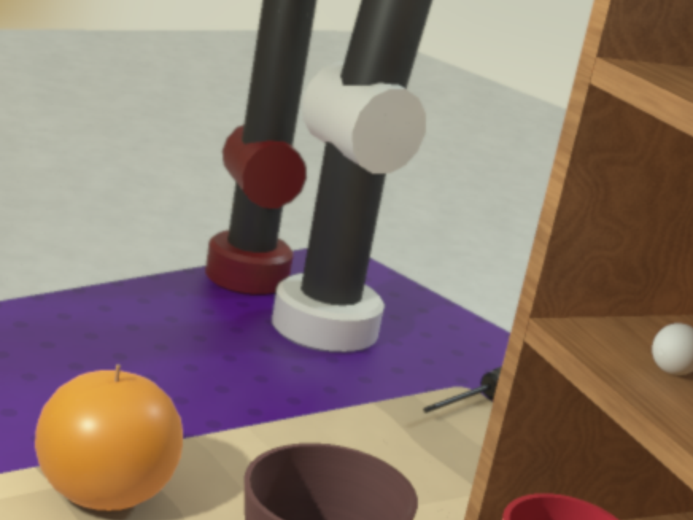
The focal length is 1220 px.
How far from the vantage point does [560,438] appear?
72.8cm

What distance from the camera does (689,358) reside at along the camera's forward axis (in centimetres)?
62.6

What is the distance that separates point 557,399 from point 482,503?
0.253 feet

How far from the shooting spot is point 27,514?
2.317 ft

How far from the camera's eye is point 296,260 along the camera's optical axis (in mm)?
1150

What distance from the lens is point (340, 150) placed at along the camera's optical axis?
93.3 centimetres

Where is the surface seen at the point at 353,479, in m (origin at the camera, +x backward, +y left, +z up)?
(-0.659, -0.004, -0.119)

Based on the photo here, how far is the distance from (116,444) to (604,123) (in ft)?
1.05

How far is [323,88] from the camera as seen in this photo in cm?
93.9

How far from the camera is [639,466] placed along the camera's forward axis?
767mm

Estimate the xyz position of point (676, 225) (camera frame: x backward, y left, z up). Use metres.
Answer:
(-0.696, -0.189, 0.020)

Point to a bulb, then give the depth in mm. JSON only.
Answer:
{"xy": [685, 349], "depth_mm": 626}

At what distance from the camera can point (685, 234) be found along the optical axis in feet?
2.30

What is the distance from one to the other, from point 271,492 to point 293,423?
0.21 m
